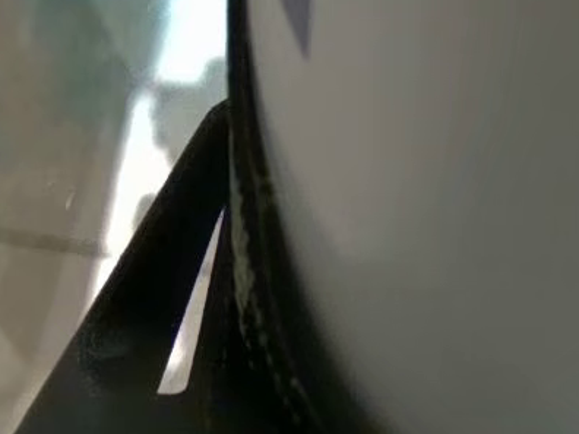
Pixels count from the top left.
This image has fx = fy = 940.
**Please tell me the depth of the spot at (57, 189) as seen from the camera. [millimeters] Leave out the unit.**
412

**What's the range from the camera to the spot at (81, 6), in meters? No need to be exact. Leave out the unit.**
0.41

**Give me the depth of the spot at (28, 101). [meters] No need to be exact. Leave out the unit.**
0.41

